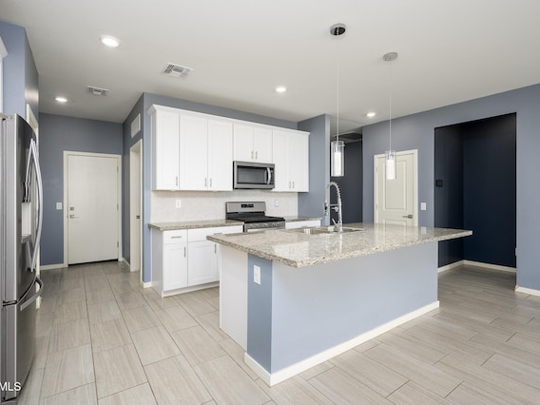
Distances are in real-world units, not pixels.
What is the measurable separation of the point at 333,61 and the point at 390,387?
292 cm

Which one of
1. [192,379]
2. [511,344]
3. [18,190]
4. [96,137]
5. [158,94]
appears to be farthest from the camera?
[96,137]

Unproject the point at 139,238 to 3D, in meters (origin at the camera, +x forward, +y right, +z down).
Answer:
(4.81, -2.22, 0.60)

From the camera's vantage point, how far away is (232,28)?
244cm

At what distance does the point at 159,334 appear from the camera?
259cm

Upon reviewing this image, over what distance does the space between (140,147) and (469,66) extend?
13.9 ft

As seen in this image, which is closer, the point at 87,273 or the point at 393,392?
the point at 393,392

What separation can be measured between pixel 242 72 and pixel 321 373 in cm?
304

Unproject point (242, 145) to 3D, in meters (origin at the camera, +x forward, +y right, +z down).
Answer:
(4.45, -0.43, -0.87)

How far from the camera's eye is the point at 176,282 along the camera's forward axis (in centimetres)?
358

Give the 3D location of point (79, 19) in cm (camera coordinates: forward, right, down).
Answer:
(226, -153, -147)

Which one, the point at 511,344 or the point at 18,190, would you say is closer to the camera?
the point at 18,190

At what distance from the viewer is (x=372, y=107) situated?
15.4ft

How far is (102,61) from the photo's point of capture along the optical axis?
295 centimetres

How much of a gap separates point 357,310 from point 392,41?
241 centimetres

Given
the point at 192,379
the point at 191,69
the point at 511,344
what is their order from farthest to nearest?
1. the point at 191,69
2. the point at 511,344
3. the point at 192,379

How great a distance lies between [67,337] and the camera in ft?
8.09

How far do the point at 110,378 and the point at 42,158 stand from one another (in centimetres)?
437

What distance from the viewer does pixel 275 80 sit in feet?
11.7

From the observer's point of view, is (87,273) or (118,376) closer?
(118,376)

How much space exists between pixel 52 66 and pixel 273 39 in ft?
7.95

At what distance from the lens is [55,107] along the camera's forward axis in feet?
14.6

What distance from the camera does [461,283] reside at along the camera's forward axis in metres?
4.35
